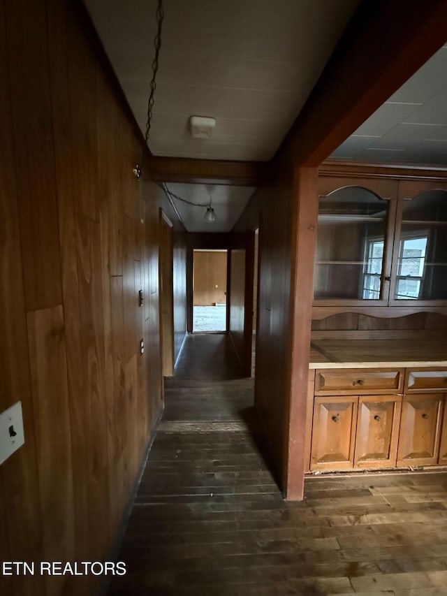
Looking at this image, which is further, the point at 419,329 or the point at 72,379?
the point at 419,329

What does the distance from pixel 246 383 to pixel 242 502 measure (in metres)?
1.79

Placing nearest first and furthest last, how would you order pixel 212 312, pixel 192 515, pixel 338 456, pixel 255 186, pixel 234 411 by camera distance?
pixel 192 515 < pixel 338 456 < pixel 255 186 < pixel 234 411 < pixel 212 312

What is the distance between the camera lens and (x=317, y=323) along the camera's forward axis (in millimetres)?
2355

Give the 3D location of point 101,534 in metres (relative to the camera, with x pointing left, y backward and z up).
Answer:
(0.55, -1.20, -1.06)

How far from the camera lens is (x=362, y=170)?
5.88 ft

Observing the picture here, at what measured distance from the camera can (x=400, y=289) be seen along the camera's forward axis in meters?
1.99

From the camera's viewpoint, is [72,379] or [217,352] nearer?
[72,379]

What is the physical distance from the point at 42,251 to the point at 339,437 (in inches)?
82.6

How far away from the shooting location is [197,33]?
97 cm

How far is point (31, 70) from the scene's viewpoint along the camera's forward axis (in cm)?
70

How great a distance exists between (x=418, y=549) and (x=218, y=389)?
2165 millimetres

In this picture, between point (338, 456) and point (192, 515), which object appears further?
point (338, 456)

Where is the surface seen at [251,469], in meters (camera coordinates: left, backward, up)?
(-0.21, -1.99, -1.29)

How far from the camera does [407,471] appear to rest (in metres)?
1.99

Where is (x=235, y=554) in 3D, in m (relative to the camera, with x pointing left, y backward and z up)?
(-0.06, -1.40, -1.35)

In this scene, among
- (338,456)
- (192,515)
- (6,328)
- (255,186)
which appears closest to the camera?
(6,328)

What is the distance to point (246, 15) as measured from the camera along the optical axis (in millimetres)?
891

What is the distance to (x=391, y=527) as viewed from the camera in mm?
1564

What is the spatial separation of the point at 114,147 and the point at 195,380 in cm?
288

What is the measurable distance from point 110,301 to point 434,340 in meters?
2.62

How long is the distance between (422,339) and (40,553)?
277 cm

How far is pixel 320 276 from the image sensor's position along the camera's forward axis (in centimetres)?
203
